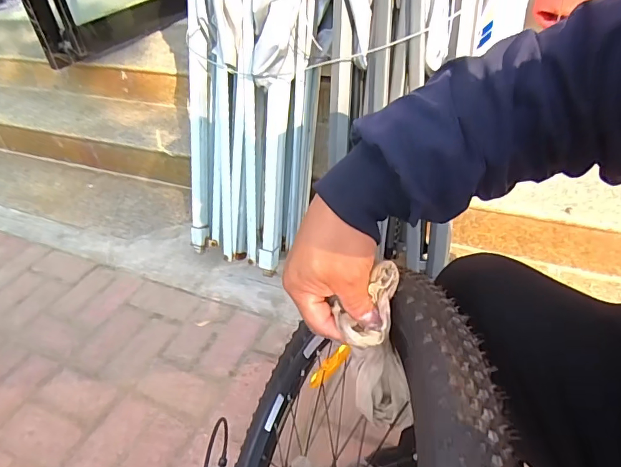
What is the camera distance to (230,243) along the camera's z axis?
1.15 m

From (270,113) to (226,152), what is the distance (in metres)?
0.17

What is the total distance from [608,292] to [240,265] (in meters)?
0.93

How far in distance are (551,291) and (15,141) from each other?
6.298 feet

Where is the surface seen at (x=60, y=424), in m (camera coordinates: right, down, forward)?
(-0.510, 0.388, 0.908)

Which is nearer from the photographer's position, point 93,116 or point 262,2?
point 262,2

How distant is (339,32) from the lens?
86.7 centimetres

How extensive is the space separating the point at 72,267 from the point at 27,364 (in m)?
0.33

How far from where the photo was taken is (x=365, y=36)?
2.749ft

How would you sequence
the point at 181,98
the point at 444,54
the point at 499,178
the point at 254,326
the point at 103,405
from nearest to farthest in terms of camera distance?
the point at 499,178
the point at 444,54
the point at 103,405
the point at 254,326
the point at 181,98

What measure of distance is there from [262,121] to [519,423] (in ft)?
2.59

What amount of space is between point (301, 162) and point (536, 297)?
0.74 meters

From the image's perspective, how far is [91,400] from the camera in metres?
0.95

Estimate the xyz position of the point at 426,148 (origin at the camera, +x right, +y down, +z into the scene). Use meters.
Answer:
(0.086, -0.063, 0.331)

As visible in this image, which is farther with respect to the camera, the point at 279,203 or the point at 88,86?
the point at 88,86

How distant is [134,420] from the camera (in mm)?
913

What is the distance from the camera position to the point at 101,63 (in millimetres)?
1645

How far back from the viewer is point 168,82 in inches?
63.52

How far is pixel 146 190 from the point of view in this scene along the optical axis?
152.7 centimetres

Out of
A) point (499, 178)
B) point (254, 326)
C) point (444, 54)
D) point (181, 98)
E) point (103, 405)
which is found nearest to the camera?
point (499, 178)

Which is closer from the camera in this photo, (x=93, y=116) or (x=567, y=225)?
(x=567, y=225)

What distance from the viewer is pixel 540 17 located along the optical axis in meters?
1.10

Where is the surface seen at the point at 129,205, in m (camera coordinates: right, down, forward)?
(-0.605, -0.093, 1.487)
